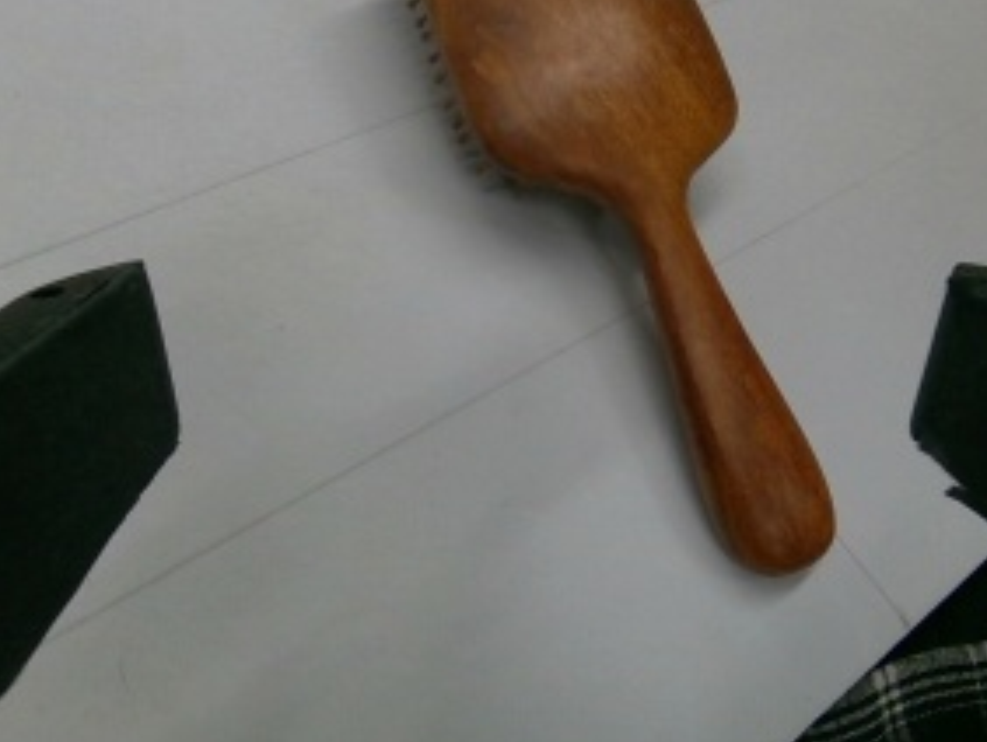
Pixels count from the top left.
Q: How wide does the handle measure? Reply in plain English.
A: roughly 1.0 in
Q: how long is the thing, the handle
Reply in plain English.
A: Looks like 3.9 in.
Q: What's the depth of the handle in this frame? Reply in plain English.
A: It's 7.2 in away.
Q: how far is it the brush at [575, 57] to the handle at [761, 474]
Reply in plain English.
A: Estimated: 4.7 in.
